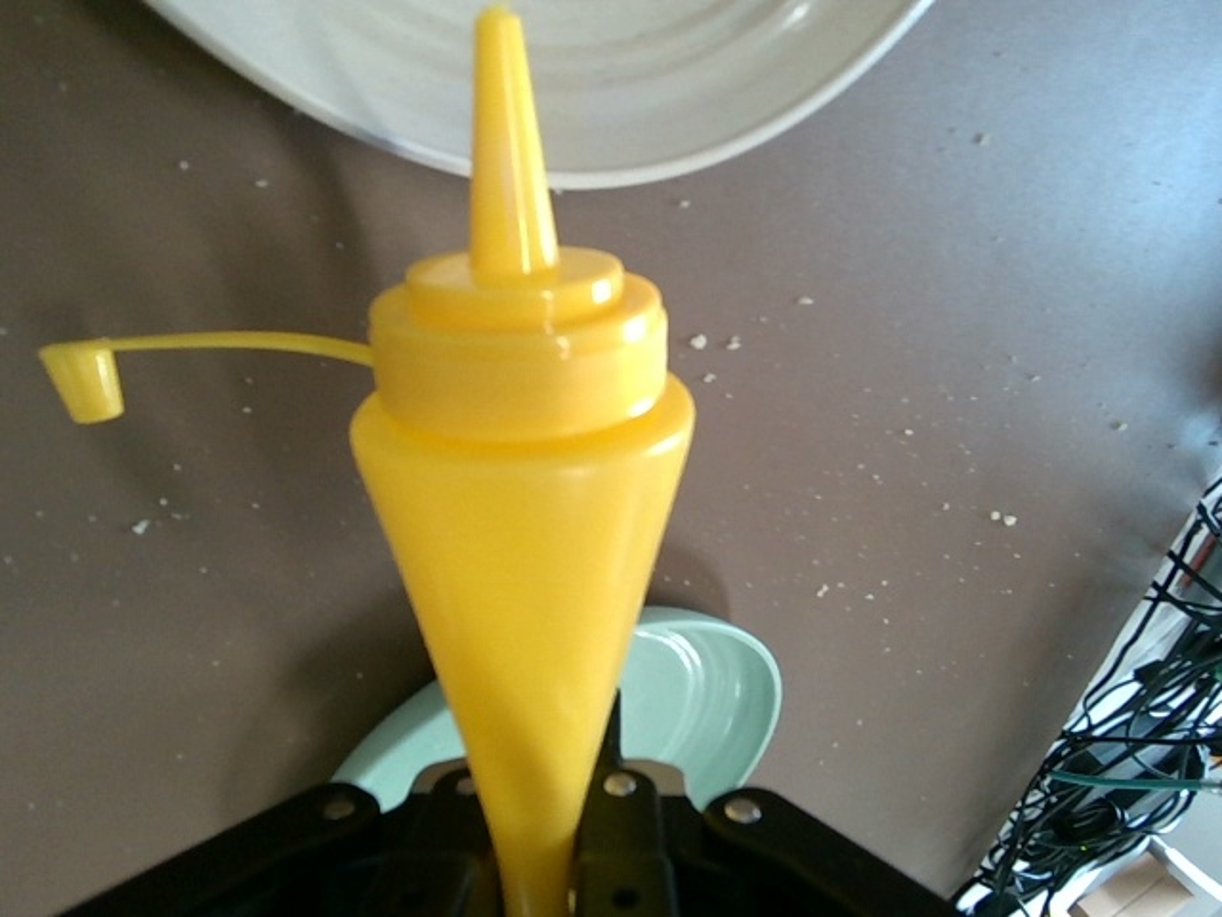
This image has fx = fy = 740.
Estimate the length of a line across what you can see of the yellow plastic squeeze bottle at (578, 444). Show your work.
True size ≈ 4.1 cm
Endpoints: (378, 511), (691, 407)
Apparent size = sqrt((691 - 378)^2 + (511 - 407)^2) = 330 px
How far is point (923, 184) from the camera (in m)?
0.226
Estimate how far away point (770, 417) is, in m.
0.253
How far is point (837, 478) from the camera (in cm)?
29.1
